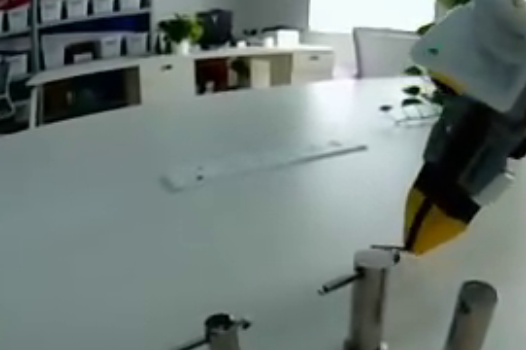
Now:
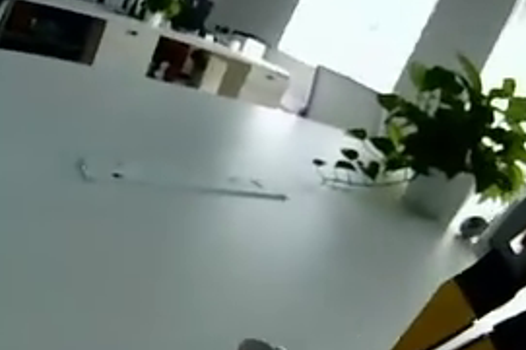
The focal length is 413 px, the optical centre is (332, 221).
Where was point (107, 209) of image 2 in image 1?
[200, 206]
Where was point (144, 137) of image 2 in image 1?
[214, 140]
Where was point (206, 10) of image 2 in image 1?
[228, 21]
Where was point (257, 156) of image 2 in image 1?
[326, 123]
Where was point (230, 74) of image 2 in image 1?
[275, 68]
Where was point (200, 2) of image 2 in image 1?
[219, 16]
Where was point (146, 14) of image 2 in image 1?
[172, 46]
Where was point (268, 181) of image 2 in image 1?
[344, 139]
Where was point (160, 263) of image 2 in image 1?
[264, 233]
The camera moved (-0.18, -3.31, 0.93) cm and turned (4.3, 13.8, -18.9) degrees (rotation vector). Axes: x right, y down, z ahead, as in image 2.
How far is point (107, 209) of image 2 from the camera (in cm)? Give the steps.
In image 1: (200, 206)
Lens distortion: too large to triangulate
Estimated depth: about 35.4 cm
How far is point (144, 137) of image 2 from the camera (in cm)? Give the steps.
In image 1: (214, 140)
Lens distortion: too large to triangulate
Estimated depth: about 56.2 cm
